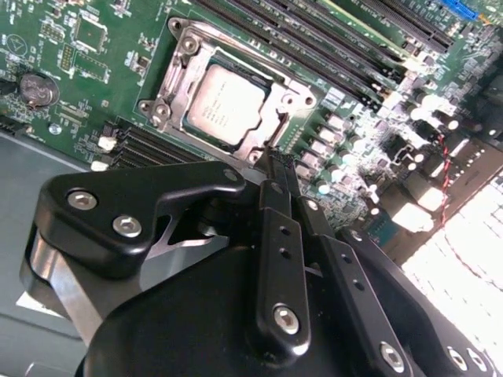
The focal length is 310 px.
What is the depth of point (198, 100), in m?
0.199
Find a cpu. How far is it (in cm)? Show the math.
Position in the image: (224, 106)
Edges: (197, 92), (258, 122)
Apparent span = √((258 - 197)² + (122 - 92)²) = 68 px
Physical span ≈ 4.4 cm
Distance = focal length · physical span / apparent span = 310 · 4.4 / 68 = 20.1 cm
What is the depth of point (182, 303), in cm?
6.5
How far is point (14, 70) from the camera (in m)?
0.200
